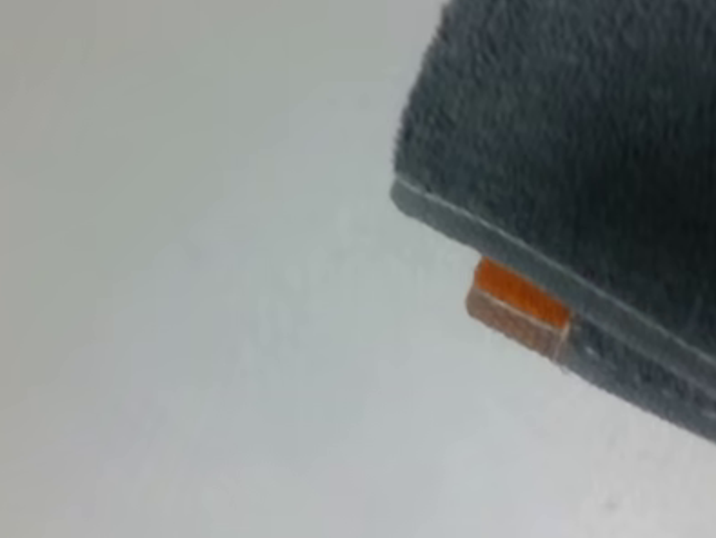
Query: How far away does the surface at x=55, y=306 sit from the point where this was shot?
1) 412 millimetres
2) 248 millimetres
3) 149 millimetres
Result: 2
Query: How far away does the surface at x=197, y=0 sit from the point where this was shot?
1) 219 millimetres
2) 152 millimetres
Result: 1
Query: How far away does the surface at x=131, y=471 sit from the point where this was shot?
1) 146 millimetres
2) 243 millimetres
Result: 2
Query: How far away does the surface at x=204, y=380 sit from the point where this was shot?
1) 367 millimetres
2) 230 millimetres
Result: 2
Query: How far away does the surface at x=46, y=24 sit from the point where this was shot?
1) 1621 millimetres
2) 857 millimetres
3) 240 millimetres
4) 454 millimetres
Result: 3
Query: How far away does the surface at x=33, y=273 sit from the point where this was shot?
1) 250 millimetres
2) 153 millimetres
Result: 1
